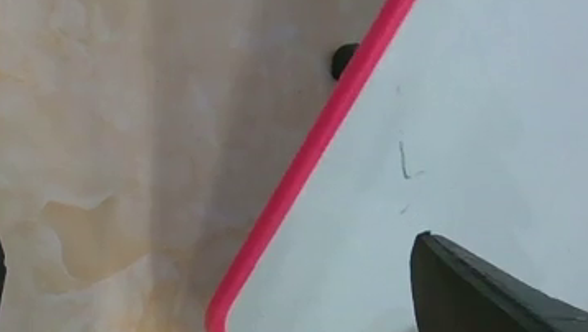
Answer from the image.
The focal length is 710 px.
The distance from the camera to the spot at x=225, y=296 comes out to 23 cm.
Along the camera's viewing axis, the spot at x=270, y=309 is 24 cm out.
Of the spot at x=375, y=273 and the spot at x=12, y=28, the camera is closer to the spot at x=12, y=28.
